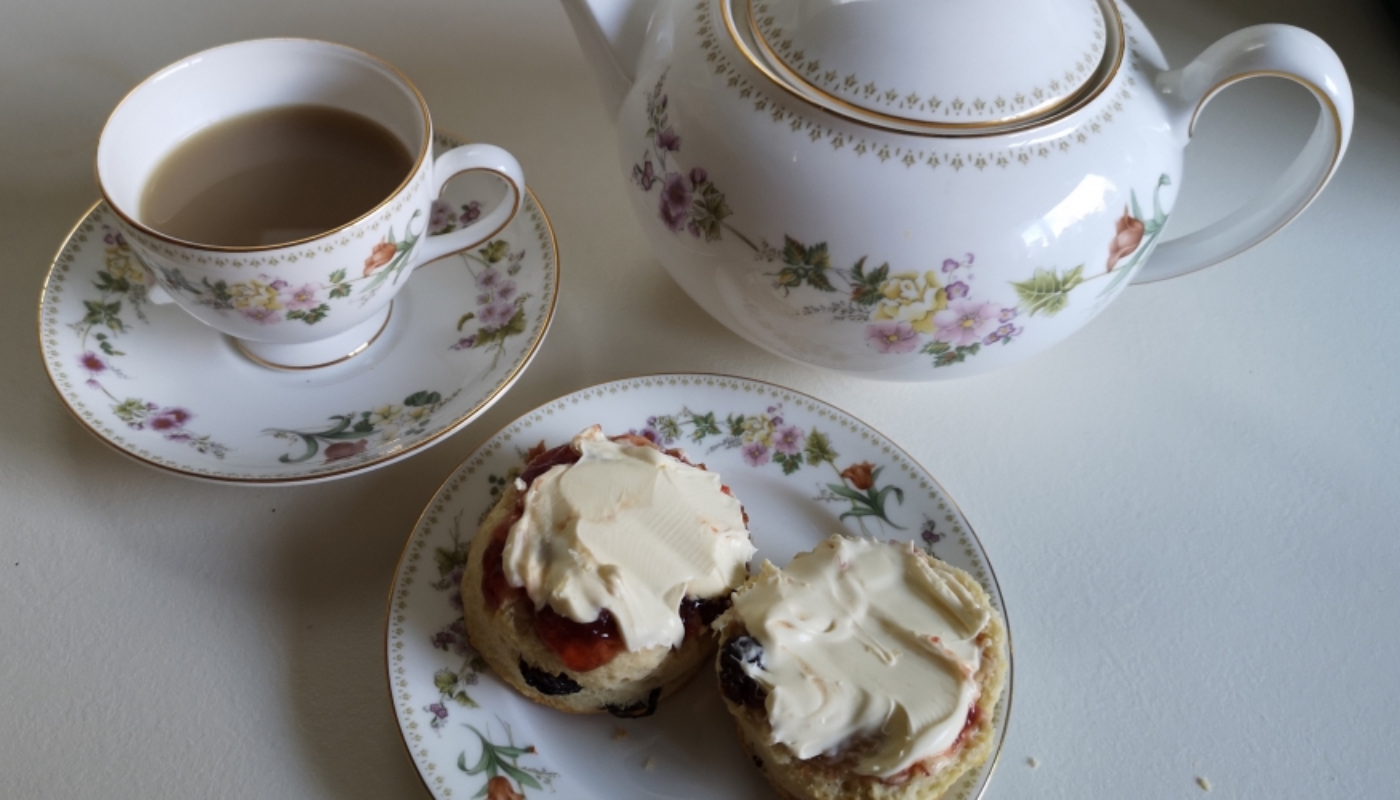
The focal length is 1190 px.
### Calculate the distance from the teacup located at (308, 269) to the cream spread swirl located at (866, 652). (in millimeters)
169 millimeters.

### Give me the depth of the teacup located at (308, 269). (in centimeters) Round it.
30 centimeters.

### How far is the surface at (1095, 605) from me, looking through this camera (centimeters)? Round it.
33 centimeters.

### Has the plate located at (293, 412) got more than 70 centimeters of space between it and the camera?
No.

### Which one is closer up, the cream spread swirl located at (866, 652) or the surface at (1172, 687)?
The cream spread swirl located at (866, 652).

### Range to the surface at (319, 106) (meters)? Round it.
0.35 meters.

